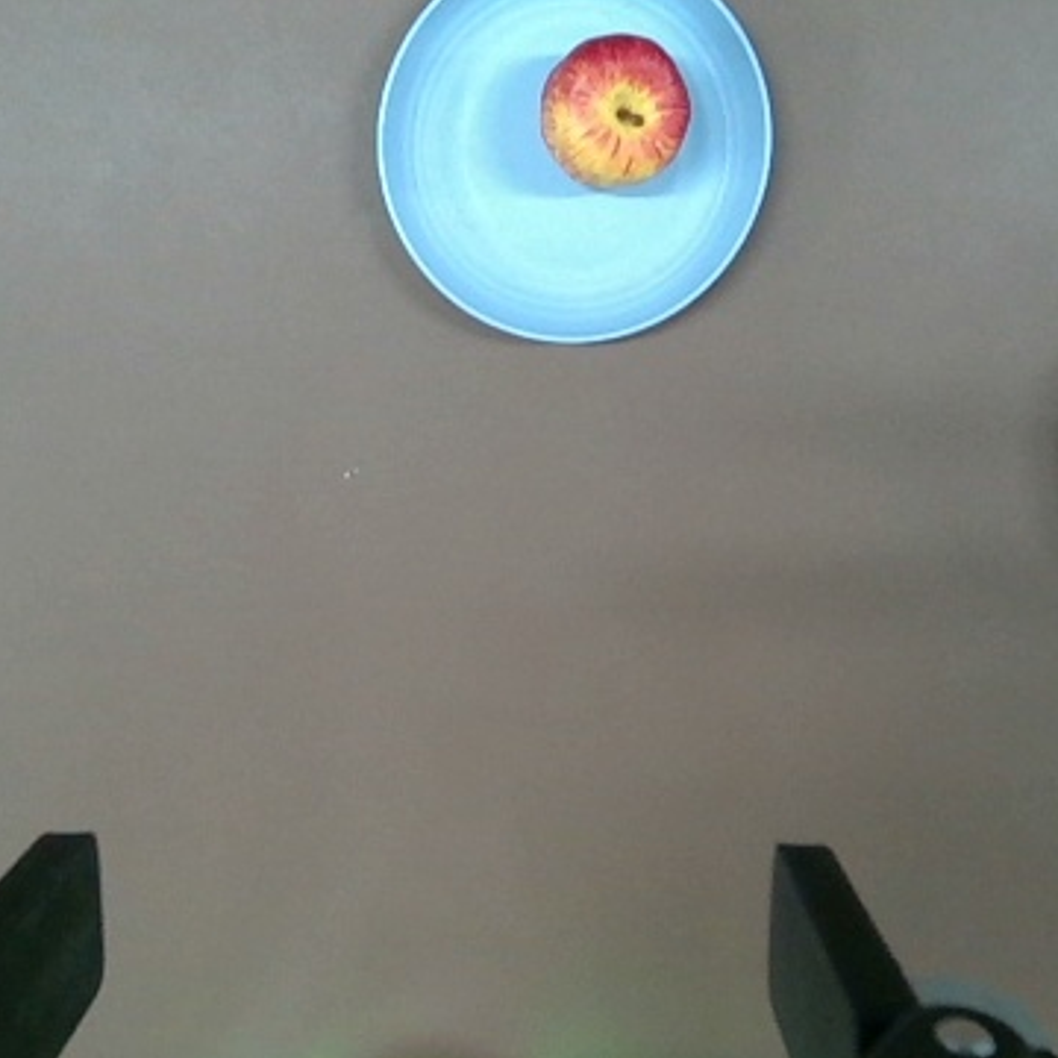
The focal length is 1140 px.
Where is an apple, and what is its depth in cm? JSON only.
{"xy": [612, 107], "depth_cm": 53.5}
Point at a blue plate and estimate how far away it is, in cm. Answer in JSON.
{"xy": [548, 260], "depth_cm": 60.3}
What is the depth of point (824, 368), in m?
0.620
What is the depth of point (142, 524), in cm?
64.9
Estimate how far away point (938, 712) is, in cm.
66.0
